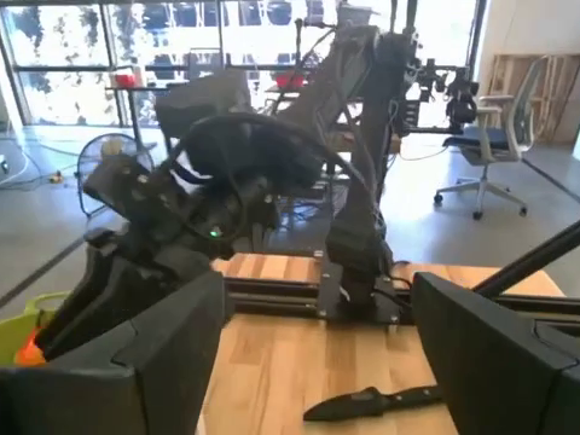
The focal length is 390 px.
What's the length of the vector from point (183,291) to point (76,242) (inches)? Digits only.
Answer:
114.1
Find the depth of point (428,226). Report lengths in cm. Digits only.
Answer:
275.9
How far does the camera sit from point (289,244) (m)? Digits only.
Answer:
2.380
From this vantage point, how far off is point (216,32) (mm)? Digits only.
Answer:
4204
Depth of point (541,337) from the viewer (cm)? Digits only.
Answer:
6.8
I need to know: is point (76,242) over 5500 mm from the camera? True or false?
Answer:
false
